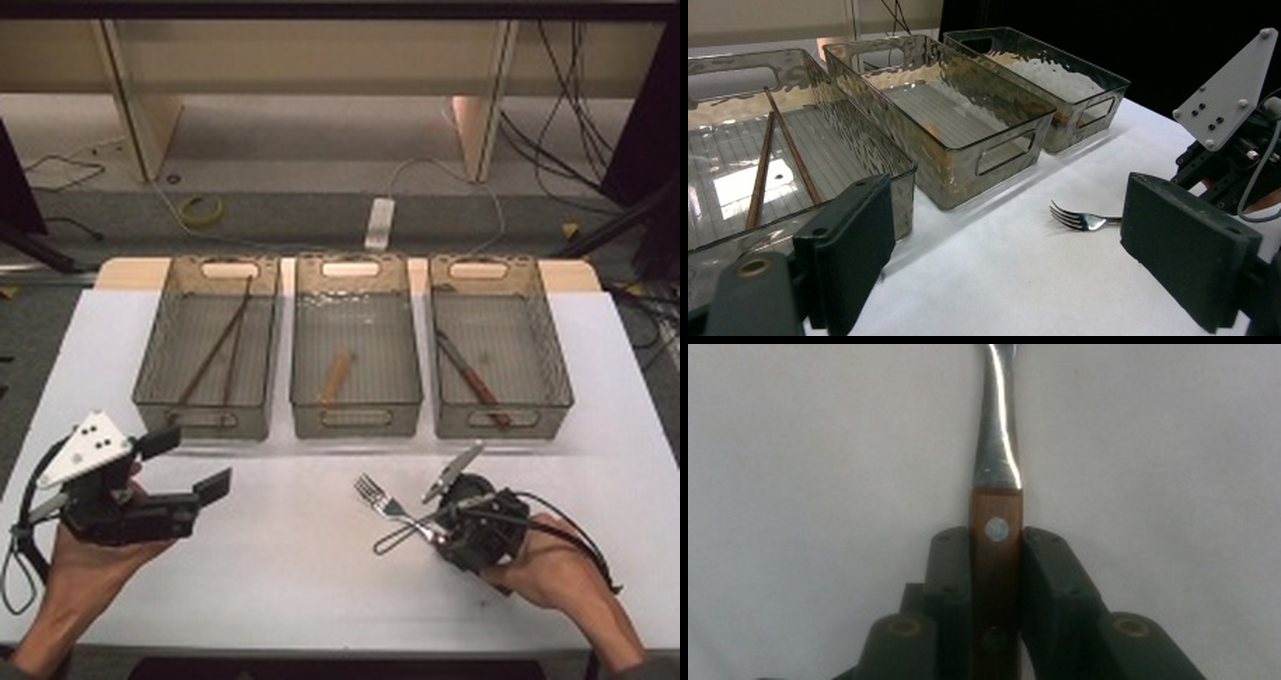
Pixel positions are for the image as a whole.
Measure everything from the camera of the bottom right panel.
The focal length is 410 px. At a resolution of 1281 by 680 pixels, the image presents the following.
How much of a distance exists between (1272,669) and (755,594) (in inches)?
5.60

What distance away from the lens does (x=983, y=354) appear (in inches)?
4.55

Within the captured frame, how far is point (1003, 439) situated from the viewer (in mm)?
102

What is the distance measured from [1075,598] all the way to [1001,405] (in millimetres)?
59

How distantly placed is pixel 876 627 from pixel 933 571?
0.053ft

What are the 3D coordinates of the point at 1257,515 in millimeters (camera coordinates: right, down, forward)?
(75, 1, 118)

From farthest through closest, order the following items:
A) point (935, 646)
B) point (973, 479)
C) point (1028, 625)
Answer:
1. point (973, 479)
2. point (1028, 625)
3. point (935, 646)

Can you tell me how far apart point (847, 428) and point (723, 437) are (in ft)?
0.114

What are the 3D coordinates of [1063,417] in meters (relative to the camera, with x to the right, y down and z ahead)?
(0.022, -0.026, 0.116)

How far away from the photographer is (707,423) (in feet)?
0.359

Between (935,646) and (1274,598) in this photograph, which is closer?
(935,646)

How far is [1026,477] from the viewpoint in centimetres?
11.2

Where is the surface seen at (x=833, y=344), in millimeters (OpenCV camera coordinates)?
(-42, -46, 113)

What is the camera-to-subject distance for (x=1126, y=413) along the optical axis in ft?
0.385

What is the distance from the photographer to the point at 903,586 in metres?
0.110

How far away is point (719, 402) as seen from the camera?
0.360ft

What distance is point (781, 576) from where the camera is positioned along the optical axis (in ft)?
0.354

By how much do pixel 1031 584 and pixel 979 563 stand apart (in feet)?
0.041

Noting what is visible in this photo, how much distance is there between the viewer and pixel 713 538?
10.7 cm

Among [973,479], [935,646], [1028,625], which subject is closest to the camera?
[935,646]

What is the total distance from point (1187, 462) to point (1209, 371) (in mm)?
26

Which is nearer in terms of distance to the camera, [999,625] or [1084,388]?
[999,625]

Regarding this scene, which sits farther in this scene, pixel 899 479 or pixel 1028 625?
pixel 899 479
